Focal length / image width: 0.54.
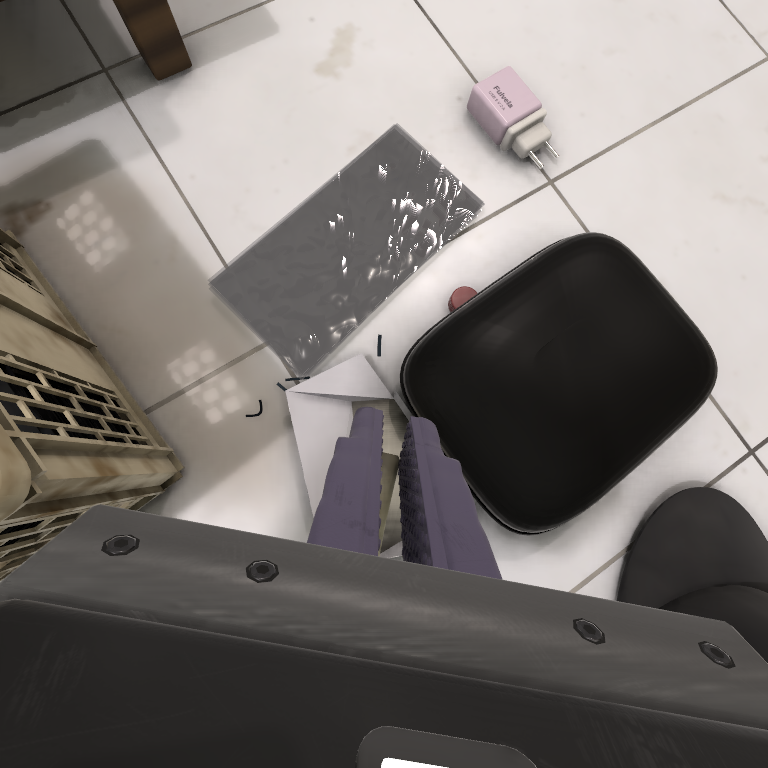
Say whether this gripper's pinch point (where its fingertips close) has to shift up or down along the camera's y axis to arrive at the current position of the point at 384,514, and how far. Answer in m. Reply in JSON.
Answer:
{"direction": "down", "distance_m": 0.031}

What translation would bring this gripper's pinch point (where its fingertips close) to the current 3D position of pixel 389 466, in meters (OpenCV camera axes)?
(-0.001, 0.011, -0.004)

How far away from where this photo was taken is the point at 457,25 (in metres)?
0.434

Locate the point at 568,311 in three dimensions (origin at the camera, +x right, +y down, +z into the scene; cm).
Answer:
(13.5, -5.3, 31.6)

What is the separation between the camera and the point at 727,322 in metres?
0.396

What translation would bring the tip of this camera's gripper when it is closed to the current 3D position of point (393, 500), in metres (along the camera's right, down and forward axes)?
(0.005, 0.069, 0.158)

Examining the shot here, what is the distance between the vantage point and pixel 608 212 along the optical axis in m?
0.408

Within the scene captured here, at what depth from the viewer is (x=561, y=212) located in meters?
0.404

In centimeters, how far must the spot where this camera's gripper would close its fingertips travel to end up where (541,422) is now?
15.2

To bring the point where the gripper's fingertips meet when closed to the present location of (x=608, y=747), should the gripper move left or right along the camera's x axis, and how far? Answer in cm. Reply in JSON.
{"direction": "right", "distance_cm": 2.2}

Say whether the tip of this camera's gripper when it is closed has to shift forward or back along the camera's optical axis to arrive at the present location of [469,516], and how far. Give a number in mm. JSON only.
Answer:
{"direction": "back", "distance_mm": 72}

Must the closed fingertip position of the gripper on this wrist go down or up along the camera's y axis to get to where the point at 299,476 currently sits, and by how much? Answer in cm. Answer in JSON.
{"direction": "down", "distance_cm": 5.0}

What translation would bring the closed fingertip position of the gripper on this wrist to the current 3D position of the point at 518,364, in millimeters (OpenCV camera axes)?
(91, -37, 116)

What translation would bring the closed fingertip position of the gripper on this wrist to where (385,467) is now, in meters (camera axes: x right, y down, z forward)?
(-0.002, 0.012, -0.004)

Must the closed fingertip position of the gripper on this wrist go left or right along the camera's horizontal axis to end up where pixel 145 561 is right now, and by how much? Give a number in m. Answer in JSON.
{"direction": "left", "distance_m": 0.036}

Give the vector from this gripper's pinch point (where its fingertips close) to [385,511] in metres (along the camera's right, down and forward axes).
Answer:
(-0.002, 0.030, -0.005)

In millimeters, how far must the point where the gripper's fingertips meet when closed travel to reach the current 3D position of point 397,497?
173

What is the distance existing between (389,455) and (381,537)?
3.4 cm
